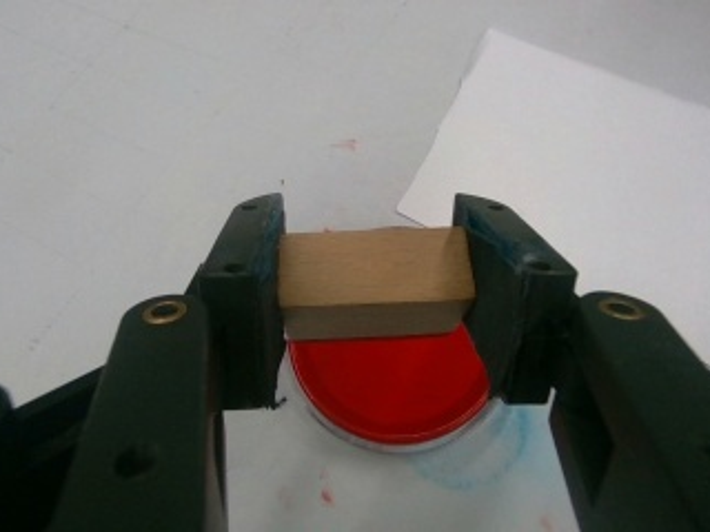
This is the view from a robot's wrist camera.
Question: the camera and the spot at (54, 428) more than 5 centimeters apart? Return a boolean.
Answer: true

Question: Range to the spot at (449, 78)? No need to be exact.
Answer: 22 centimeters

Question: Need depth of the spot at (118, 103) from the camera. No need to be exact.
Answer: 24 centimeters

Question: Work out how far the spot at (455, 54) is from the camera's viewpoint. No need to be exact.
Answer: 23 centimeters

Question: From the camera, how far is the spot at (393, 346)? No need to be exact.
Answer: 17 centimeters

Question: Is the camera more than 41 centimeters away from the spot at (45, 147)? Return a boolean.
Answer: false

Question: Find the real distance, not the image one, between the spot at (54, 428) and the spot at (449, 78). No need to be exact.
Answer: 21 centimeters

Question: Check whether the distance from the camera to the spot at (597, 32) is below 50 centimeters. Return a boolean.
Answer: true

